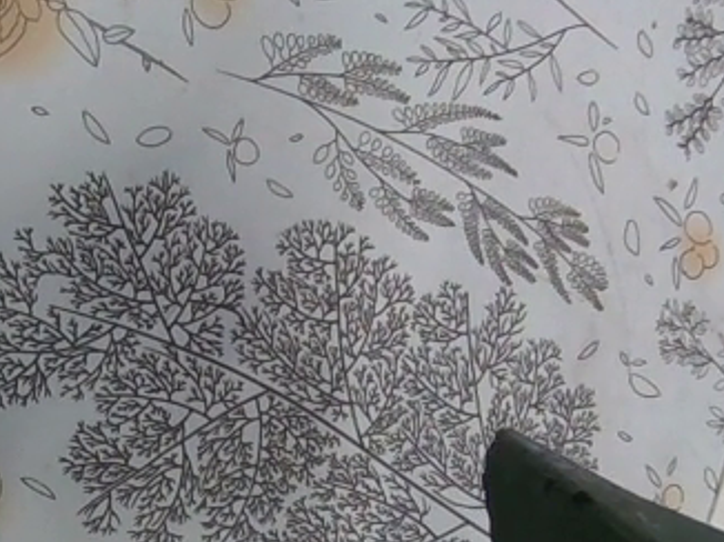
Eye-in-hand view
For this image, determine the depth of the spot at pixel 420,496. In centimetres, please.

20.3 centimetres

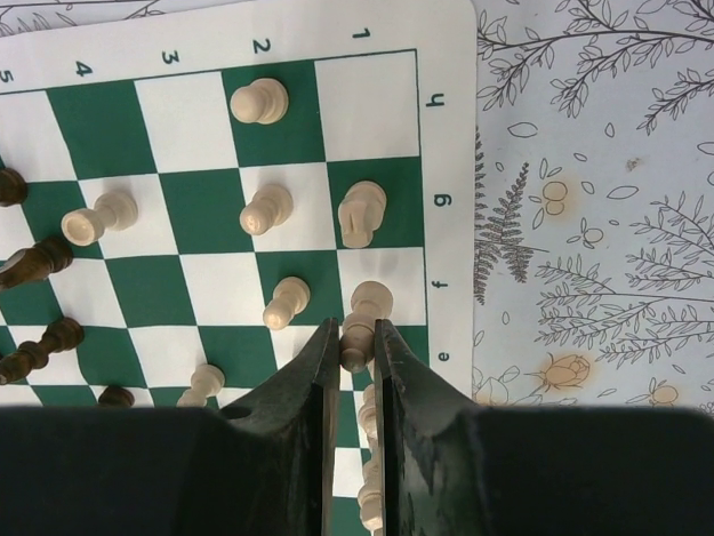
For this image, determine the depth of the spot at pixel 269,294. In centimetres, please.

20.6 centimetres

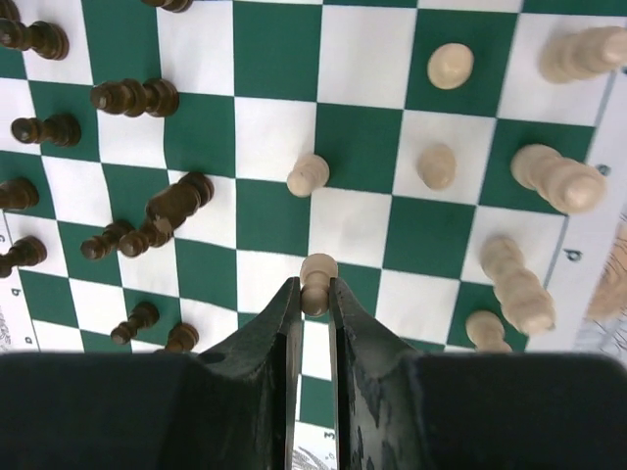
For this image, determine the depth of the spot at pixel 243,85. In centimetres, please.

16.9 centimetres

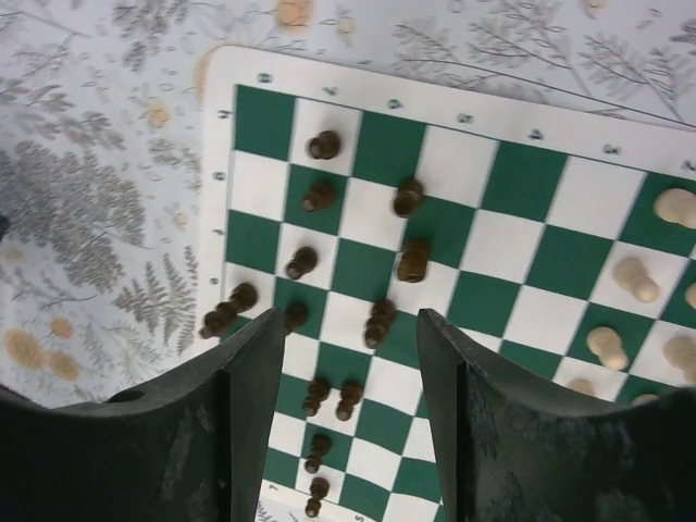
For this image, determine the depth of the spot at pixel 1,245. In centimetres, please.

32.9 centimetres

